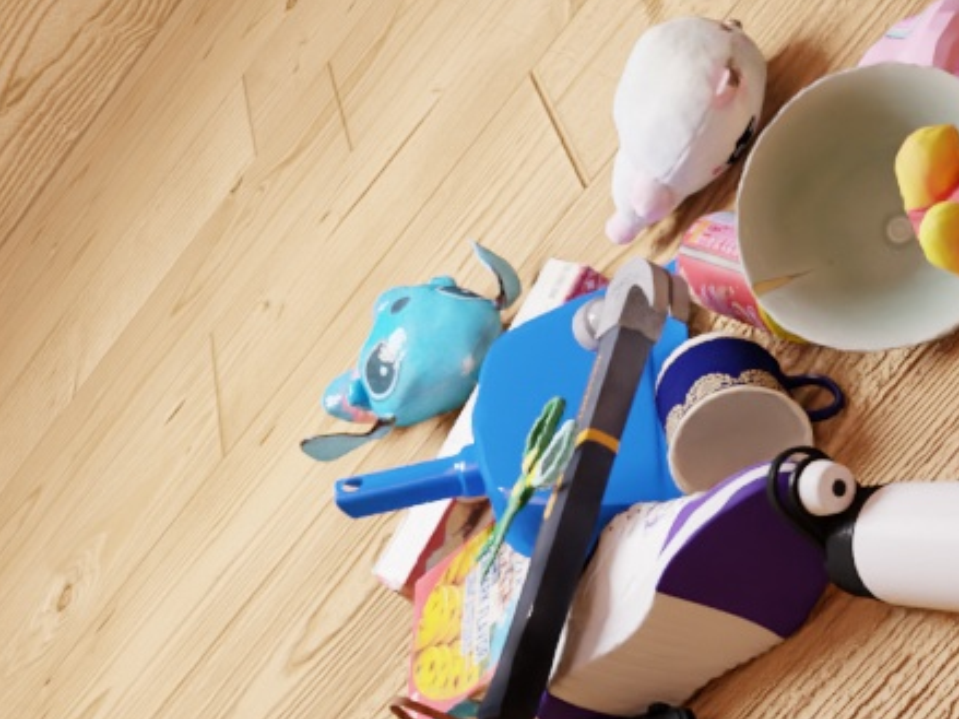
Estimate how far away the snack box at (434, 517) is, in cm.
146.8
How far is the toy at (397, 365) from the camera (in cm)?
158.4
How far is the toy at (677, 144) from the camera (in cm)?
143.3
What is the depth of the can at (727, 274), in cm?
126.7
